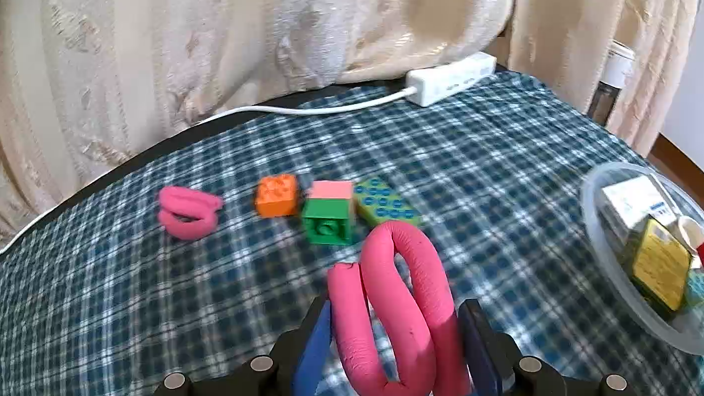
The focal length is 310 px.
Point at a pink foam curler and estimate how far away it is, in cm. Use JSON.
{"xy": [419, 322], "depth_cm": 10.3}
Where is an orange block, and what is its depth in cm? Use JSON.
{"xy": [275, 200], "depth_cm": 23.5}
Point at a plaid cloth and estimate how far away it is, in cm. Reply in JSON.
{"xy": [508, 148], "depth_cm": 32.1}
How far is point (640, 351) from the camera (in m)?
0.165
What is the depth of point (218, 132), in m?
0.340
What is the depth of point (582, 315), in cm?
19.0
